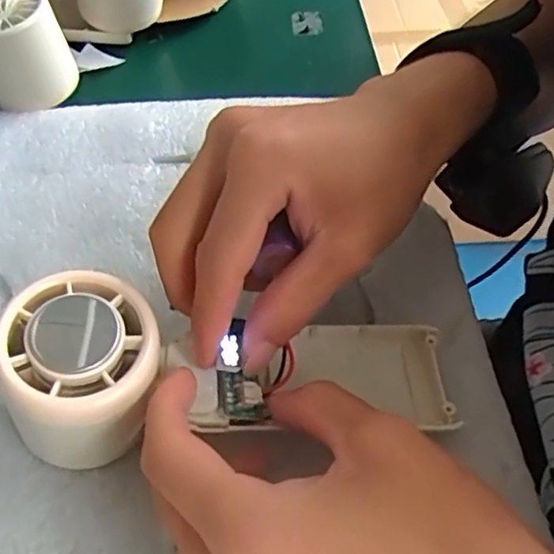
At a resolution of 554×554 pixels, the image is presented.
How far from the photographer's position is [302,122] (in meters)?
0.216

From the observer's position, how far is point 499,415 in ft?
0.841

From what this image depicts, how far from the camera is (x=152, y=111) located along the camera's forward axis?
0.353 m

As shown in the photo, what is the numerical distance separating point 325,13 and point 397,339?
10.99 inches

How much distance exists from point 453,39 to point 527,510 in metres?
0.200

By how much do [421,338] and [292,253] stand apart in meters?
0.069

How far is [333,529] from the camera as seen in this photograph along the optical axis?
161 mm

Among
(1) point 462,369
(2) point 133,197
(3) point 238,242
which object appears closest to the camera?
(3) point 238,242

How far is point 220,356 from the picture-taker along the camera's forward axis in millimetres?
221

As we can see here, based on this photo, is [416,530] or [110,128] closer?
[416,530]

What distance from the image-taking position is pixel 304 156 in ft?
0.684

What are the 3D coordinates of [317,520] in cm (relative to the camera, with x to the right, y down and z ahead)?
(0.9, 6.0, 16.3)

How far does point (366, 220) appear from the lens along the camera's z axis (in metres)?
0.221

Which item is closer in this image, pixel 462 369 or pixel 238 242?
pixel 238 242

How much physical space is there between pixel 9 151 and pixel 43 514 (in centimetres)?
20.1

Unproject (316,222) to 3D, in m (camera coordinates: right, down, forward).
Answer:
(0.013, -0.019, 0.220)

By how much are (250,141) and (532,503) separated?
15.8cm

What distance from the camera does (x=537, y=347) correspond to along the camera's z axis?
0.325m

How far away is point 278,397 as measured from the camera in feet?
0.743

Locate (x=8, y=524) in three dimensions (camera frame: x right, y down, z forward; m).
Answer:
(-0.097, 0.088, 0.222)

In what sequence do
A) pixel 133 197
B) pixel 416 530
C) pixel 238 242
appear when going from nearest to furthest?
pixel 416 530 < pixel 238 242 < pixel 133 197

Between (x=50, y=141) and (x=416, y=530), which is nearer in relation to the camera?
(x=416, y=530)

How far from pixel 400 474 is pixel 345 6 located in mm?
364
